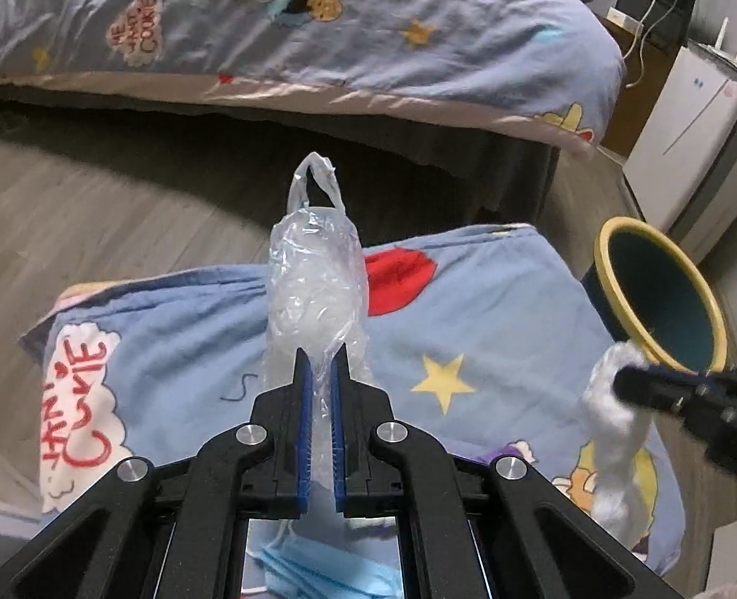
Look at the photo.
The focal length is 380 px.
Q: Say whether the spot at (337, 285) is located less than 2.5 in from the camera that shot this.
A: No
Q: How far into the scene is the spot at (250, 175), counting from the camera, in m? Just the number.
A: 0.747
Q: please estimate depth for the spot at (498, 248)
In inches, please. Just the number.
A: 15.4
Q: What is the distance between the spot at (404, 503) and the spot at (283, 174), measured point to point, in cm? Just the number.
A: 77.9
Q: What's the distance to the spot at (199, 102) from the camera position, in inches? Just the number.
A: 22.4
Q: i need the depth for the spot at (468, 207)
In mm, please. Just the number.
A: 734
